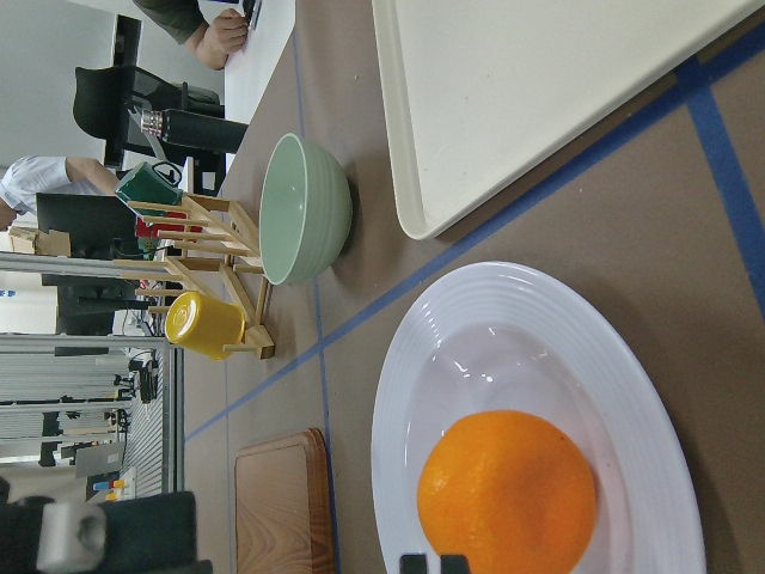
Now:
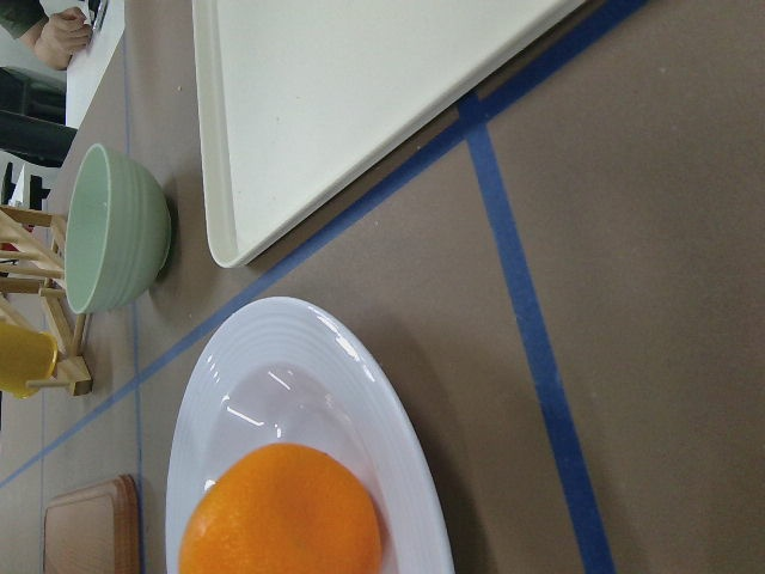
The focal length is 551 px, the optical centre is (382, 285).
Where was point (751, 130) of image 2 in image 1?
out of view
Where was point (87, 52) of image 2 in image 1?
[243, 50]
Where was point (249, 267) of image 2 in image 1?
[438, 238]
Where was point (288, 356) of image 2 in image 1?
[500, 316]
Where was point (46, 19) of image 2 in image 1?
[206, 24]
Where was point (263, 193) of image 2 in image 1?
[452, 169]
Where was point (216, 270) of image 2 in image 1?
[403, 243]
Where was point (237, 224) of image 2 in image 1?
[424, 199]
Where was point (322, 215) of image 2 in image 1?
[517, 187]
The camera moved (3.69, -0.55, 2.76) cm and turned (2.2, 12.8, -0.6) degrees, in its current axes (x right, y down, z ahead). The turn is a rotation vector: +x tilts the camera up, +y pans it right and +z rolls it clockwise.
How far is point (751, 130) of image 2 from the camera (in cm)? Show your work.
In image 1: out of view, so can't triangulate
Depth ≈ 14.0 cm
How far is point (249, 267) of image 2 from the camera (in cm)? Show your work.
In image 1: (438, 238)
Lens distortion: small
Corrected for the turn = (438, 238) rotated by (-2.2, -12.8, 0.6) degrees = (315, 259)
Shift in x = 315 - 249 = 66 px
Pixels from centre = 315 - 382 = -67 px
Depth = (focal length * move right - pixels from centre * move ahead) / shift = (551 * 3.69 - (-67) * 2.76) / 66 = (2033.19 - (-184.92)) / 66 = 2218.11 / 66 = 33.6 cm
